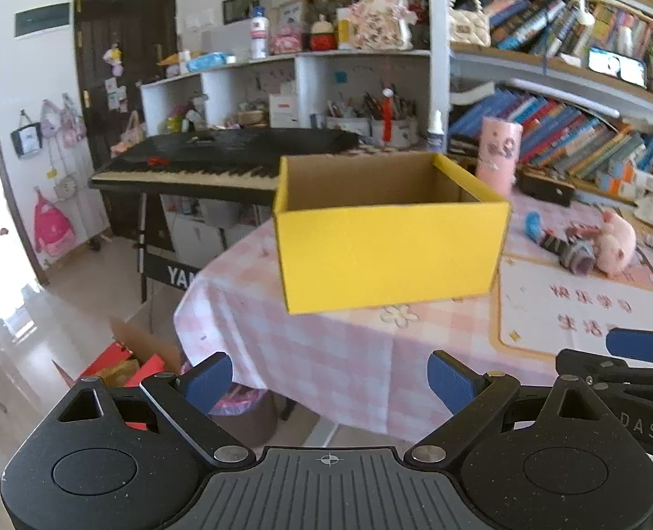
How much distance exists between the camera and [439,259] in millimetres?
332

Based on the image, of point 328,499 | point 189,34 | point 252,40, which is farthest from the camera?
point 189,34

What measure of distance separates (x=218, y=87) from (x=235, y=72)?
108 mm

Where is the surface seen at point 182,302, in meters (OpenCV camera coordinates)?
(-0.209, 0.053, 0.456)

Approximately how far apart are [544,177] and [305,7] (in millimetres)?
886

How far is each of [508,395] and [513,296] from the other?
0.336 meters

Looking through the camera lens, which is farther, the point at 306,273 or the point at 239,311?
the point at 239,311

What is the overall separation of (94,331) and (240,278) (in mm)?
1511

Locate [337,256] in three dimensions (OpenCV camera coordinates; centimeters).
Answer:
(1.0, -0.8, 32.0)

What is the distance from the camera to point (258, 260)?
45.4 cm

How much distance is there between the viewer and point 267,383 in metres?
0.517

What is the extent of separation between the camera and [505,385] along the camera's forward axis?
85 mm

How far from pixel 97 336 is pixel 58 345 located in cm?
27.7

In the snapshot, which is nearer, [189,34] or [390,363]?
[390,363]

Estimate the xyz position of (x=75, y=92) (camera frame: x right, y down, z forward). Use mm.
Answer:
(-1785, -1240, 1659)

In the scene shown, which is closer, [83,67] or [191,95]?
[191,95]

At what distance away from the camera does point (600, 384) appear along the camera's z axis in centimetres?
10.2

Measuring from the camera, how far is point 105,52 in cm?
137.3

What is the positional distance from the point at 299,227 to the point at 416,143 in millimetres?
807

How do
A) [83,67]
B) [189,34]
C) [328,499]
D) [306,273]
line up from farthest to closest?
1. [83,67]
2. [189,34]
3. [306,273]
4. [328,499]

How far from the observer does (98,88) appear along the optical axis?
1.613m

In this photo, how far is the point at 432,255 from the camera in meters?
0.328

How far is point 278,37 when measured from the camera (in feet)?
2.778
